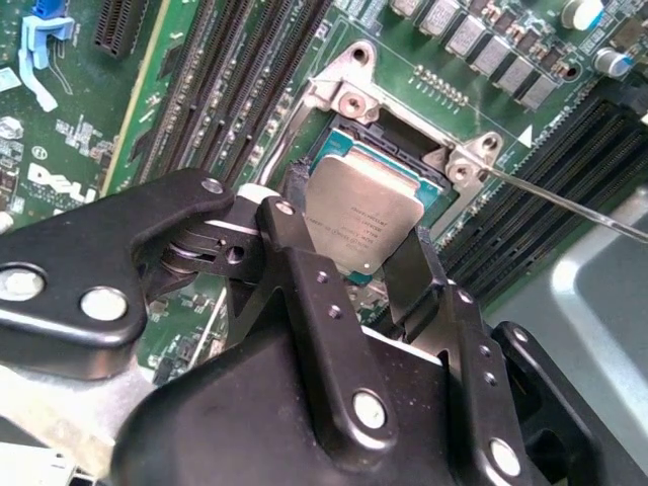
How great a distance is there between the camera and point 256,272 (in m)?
0.111

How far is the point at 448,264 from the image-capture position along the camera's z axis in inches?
6.81

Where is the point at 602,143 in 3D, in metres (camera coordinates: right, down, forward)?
(0.098, -0.034, 0.139)

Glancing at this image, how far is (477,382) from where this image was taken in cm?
8.2

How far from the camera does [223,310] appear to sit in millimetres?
192

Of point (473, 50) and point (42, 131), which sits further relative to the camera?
point (42, 131)

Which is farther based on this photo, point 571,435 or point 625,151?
point 625,151

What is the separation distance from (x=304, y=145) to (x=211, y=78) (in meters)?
0.037

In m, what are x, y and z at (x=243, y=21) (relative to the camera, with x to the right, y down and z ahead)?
(-0.024, -0.065, 0.119)

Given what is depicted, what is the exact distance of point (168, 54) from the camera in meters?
0.109

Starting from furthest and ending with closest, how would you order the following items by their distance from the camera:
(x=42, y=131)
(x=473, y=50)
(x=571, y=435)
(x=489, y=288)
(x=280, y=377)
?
(x=489, y=288)
(x=42, y=131)
(x=473, y=50)
(x=571, y=435)
(x=280, y=377)

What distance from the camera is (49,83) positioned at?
0.431 feet

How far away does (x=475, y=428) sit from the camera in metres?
0.070

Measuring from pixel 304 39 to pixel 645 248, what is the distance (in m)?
0.145

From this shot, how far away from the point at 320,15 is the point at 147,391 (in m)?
0.110

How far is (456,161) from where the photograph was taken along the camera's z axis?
0.142 meters

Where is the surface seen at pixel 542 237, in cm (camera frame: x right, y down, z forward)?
(9.1, -0.1, 16.5)

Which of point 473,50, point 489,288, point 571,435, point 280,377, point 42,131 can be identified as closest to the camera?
point 280,377

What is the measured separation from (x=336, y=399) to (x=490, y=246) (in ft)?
0.418

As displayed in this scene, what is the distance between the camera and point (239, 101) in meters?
0.132

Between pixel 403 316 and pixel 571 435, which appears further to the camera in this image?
pixel 403 316

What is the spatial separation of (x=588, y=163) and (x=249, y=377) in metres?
0.145

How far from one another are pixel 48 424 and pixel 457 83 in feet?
0.448
